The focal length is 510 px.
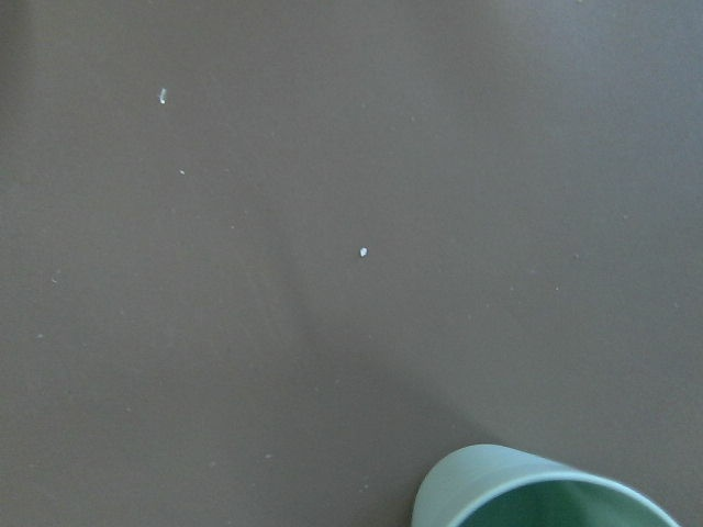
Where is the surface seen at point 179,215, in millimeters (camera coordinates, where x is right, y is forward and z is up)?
(-71, 210, 21)

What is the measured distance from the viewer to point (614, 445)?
0.643 feet

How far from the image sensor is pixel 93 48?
0.220 m

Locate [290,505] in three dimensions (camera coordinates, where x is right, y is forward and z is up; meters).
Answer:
(-0.023, 0.194, -0.091)

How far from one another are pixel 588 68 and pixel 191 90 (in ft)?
0.554

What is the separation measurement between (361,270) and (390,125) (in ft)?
0.205

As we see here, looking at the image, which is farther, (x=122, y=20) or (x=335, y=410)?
(x=122, y=20)

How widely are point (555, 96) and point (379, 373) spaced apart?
0.137 metres

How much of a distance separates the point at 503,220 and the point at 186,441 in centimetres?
15.3

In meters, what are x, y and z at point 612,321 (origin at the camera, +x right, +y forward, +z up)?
(0.103, 0.202, -0.022)

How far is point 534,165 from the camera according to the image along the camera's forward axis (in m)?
0.211

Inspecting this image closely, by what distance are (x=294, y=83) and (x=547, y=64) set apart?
10.8 centimetres

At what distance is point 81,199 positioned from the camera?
0.693 ft

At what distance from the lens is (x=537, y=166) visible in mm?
211

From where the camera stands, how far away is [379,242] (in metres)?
0.208

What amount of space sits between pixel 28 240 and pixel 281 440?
132 millimetres

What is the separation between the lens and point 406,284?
20.5 cm

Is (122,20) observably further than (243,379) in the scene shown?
Yes

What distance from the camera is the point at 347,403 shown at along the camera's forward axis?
19.9 centimetres

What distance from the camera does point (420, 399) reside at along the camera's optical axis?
0.653ft
